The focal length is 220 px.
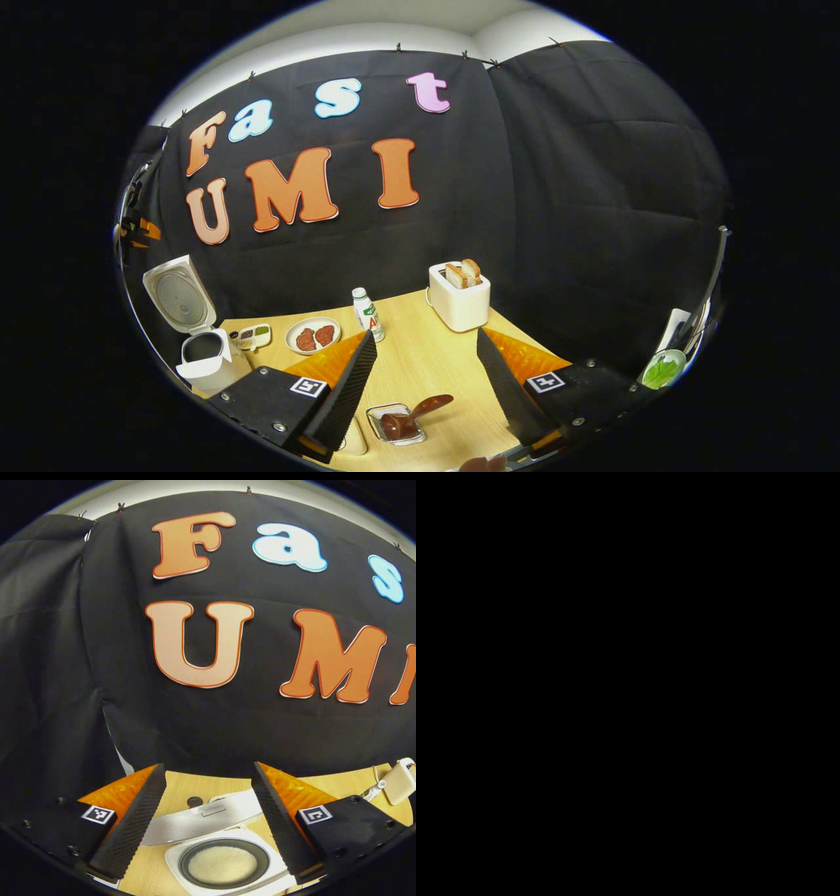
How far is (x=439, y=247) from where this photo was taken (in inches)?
33.67

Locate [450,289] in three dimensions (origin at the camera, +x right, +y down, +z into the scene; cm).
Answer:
(6.6, 13.2, 49.1)

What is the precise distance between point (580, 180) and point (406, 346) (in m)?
0.849

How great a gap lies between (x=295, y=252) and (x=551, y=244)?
3.335 feet

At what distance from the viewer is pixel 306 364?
83mm

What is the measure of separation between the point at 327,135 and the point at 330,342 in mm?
787

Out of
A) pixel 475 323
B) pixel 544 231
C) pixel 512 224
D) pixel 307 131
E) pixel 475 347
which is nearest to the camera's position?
pixel 475 347

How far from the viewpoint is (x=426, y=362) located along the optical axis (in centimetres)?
42.1

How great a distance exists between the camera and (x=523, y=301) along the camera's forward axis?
2.989ft

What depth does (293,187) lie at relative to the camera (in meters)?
0.634

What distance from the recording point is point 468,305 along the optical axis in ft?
1.575

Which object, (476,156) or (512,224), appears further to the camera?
(512,224)

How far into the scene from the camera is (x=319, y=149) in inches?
24.75

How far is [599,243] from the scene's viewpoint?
21.88 inches

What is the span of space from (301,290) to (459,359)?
663 mm

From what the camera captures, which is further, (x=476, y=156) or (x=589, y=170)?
(x=476, y=156)

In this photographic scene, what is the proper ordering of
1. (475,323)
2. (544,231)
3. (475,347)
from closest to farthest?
(475,347), (475,323), (544,231)

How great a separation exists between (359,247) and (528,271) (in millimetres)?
742

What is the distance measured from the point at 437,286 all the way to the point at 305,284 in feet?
1.777

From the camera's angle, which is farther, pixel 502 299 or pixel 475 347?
pixel 502 299

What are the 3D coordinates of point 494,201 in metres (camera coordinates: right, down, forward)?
(0.323, -0.197, 0.885)

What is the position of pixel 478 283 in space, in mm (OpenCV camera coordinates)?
(139, 118, 499)

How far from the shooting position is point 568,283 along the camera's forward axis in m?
0.690
